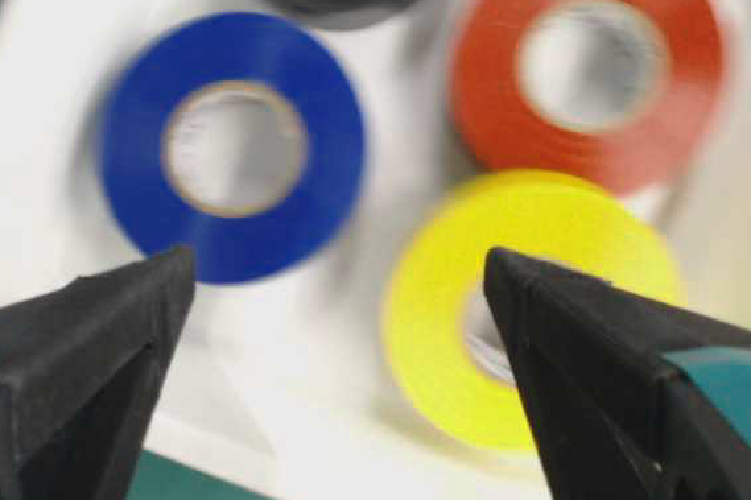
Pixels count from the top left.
Q1. is the blue roll thinner than 1 in across
Answer yes or no.
A1. No.

